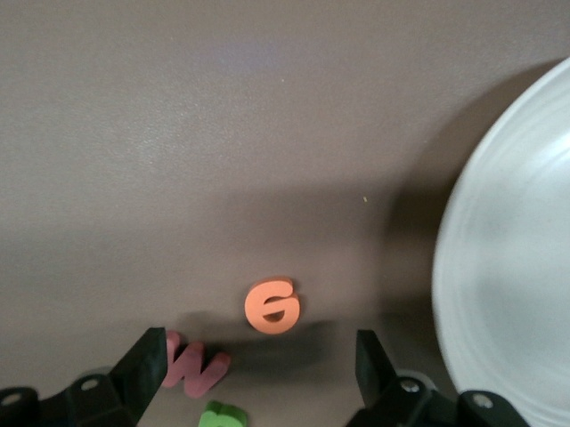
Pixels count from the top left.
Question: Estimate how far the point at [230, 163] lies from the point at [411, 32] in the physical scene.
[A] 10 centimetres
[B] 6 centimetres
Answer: [A]

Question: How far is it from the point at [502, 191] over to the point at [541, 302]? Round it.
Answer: 6 centimetres

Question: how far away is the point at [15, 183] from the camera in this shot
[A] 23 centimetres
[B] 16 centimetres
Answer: [B]

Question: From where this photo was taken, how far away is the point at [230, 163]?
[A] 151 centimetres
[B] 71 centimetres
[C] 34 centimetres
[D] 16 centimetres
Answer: [D]

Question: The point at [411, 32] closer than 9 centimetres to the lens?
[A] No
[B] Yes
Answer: [A]

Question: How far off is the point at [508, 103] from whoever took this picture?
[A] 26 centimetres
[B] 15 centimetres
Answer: [B]

